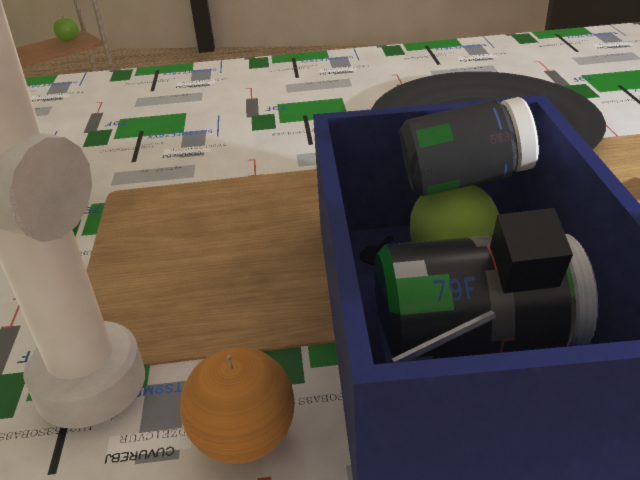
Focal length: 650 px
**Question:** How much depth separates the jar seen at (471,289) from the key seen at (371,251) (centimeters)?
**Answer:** 16.4 cm behind.

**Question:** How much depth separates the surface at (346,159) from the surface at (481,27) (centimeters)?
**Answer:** 298.1 cm behind.

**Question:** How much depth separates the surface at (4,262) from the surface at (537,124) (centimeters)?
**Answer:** 16.8 cm behind.

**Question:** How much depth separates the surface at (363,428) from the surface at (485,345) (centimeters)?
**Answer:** 9.3 cm behind.

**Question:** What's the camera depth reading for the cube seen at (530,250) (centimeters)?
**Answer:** Depth: 38.6 cm.

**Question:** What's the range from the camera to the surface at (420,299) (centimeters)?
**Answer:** I'd estimate 41.2 cm.

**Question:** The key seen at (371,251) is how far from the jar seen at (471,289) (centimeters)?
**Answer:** Close to 17.3 cm.

